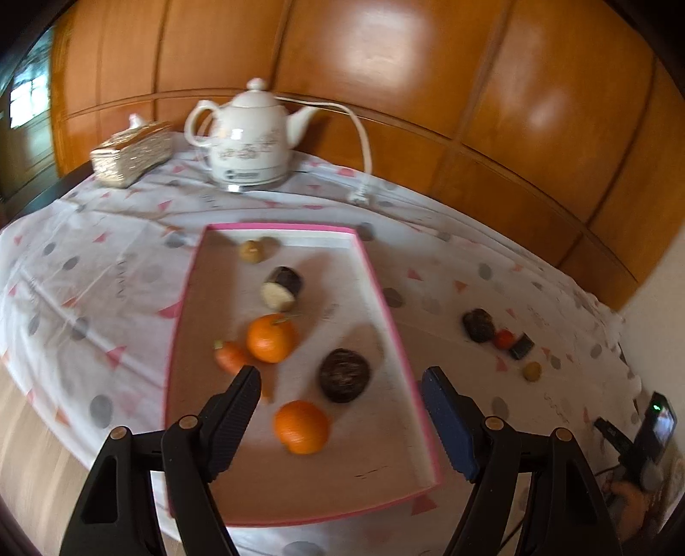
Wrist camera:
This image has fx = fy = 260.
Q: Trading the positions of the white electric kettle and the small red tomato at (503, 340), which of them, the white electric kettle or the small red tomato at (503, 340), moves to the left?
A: the small red tomato
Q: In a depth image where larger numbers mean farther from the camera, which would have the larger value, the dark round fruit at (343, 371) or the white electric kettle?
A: the white electric kettle
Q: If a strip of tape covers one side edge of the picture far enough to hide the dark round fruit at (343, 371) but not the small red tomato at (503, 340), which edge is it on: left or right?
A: left
